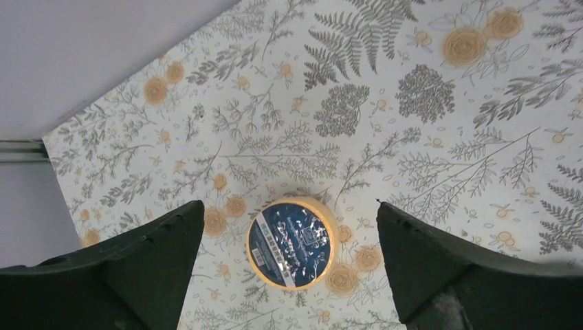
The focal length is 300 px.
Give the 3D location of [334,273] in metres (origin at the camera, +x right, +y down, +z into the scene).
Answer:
(0.050, 0.126, 0.355)

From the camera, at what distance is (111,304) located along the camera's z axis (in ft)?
0.243

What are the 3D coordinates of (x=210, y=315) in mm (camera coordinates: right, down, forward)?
(-115, 206, 409)

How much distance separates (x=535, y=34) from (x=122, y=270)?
384 mm

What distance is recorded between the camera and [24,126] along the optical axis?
0.451m

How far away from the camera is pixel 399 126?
12.83 inches

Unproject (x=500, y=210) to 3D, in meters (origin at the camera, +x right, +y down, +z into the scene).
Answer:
(0.214, 0.044, 0.302)

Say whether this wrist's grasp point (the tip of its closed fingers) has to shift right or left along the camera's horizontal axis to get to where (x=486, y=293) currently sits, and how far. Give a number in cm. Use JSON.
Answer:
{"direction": "right", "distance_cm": 4.4}

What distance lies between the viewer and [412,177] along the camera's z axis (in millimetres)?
325

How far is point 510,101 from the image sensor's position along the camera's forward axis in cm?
29.4

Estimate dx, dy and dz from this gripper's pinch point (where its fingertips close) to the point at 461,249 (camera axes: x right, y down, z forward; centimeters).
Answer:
(5.1, 0.5, -6.5)

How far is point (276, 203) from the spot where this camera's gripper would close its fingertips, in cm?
18.4

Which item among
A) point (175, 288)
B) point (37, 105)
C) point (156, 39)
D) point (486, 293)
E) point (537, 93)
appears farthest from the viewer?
point (37, 105)

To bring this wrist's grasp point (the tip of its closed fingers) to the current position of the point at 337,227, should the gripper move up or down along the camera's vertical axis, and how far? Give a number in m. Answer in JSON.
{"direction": "down", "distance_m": 0.052}

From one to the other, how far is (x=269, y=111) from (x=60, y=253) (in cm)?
44.3

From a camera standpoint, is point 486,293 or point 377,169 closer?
point 486,293

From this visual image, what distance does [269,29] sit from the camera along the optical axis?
0.364m

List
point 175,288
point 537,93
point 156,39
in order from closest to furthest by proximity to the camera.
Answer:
point 175,288 < point 537,93 < point 156,39

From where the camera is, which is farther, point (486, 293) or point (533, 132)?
point (533, 132)

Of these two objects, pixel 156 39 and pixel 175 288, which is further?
pixel 156 39

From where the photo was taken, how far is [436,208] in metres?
0.319

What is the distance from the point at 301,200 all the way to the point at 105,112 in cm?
33.9

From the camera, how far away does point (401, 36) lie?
1.052ft

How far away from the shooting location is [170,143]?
41.4cm

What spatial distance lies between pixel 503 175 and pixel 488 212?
0.041 m

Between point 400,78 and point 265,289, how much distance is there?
306 millimetres

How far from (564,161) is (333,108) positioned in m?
0.234
